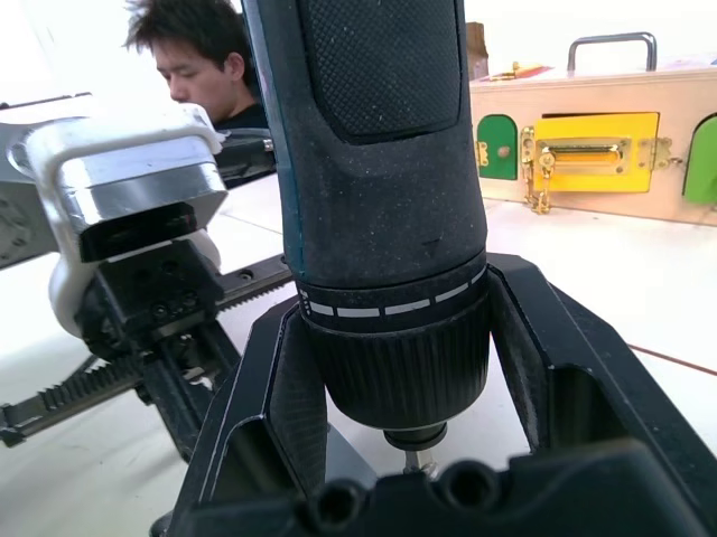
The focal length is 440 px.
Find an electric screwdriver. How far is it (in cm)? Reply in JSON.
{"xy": [364, 78], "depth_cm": 6.4}
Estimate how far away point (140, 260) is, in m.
0.142
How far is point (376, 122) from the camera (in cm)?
6.6
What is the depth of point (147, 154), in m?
0.105
